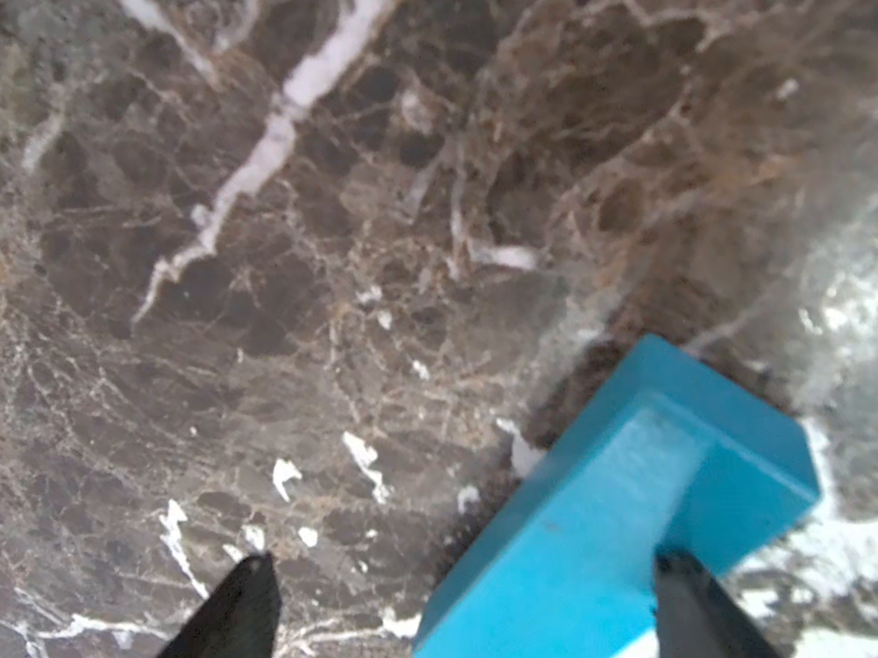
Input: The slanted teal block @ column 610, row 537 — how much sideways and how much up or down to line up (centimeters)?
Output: 2.3cm to the right and 0.7cm up.
